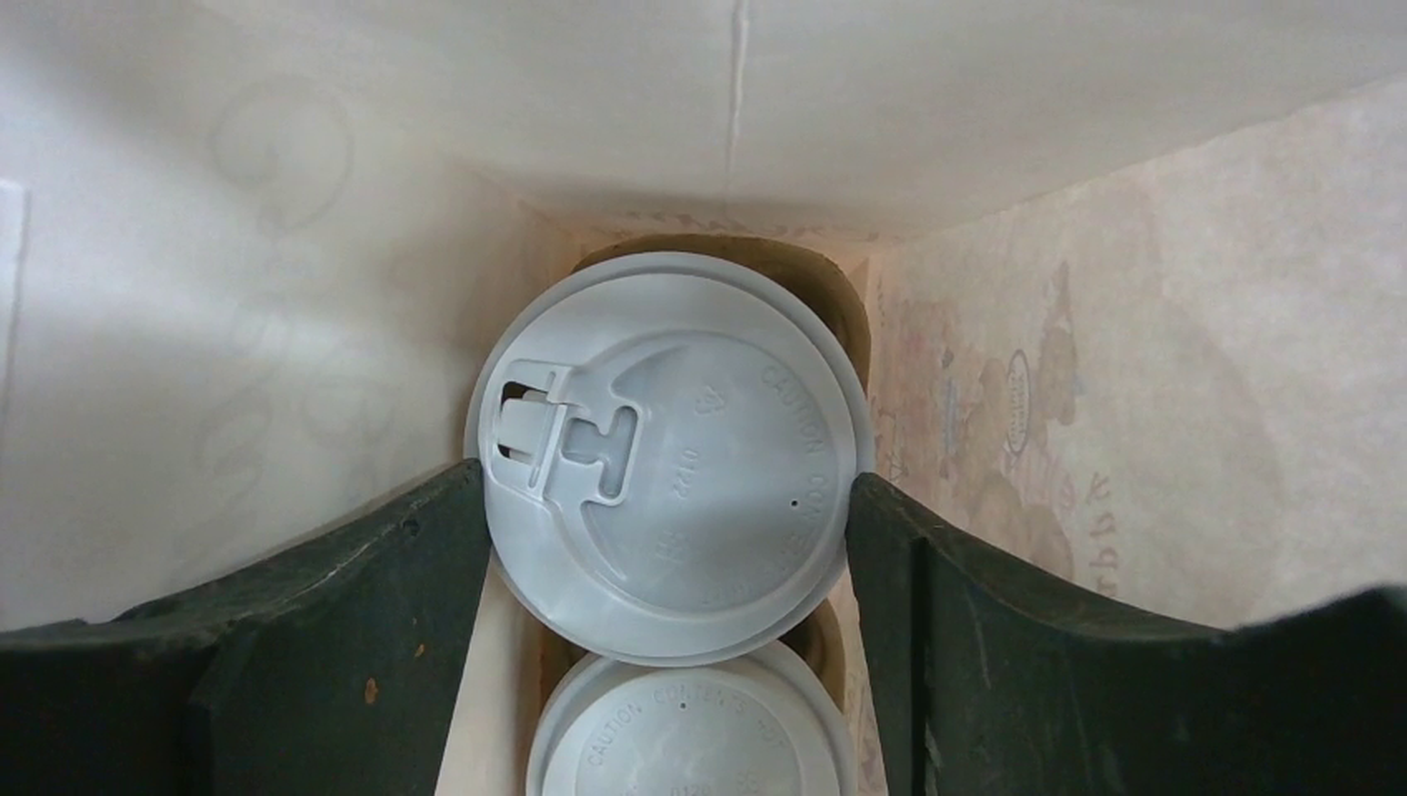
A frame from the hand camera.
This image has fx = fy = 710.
Input: For a two-finger grasp, how wide is the white lid at pixel (671, 446)? Round it.
Output: 0.08 metres
Input: How far away from the viewer does the white lid at pixel (671, 446) sit? Round it.
Output: 0.14 metres
